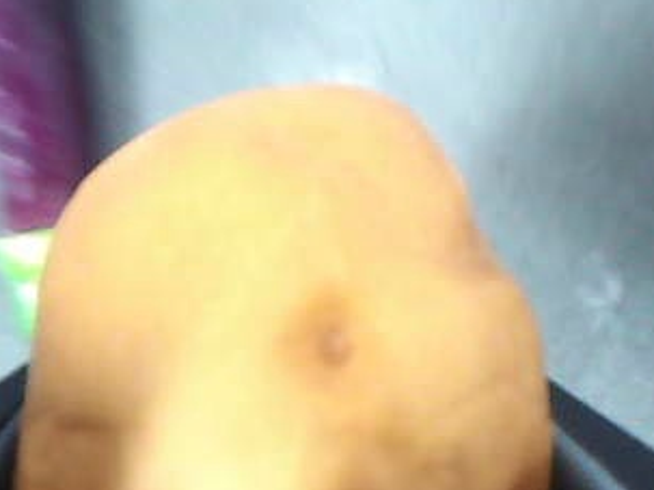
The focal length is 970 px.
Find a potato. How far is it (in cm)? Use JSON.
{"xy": [283, 413], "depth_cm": 8.0}
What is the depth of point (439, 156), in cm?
10.7
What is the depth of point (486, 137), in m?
0.29
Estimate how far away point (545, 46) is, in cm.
29.6
